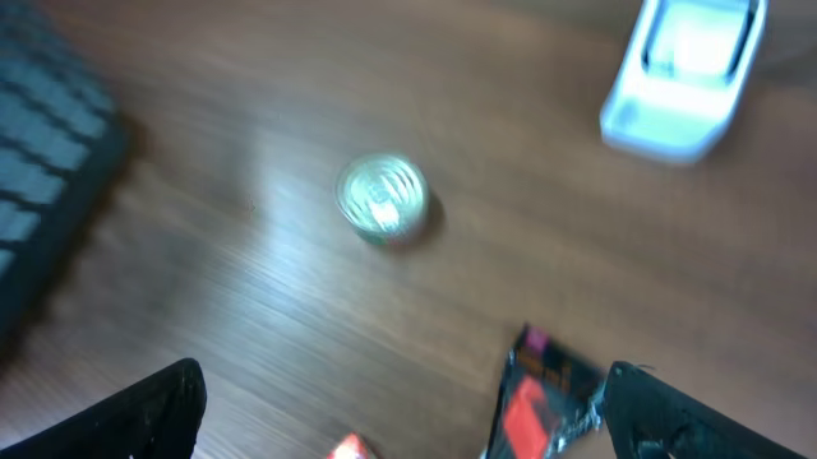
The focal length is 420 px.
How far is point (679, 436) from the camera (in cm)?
6.9
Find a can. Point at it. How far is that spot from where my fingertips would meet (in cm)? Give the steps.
Where the fingertips would meet: at (403, 380), depth ≈ 9.5 cm
Can: at (381, 191), depth ≈ 34.9 cm
Ahead = object depth − fingertip depth = 34.9 − 9.5 = 25.4 cm
Right of the fingertips ≈ -2.0 cm
Down from the fingertips ≈ -6.5 cm
Distance = √(ahead² + right² + down²) = √(25.4² + (-2.0)² + (-6.5)²) = 26.3 cm
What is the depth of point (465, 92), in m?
0.420
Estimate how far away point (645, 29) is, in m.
0.341
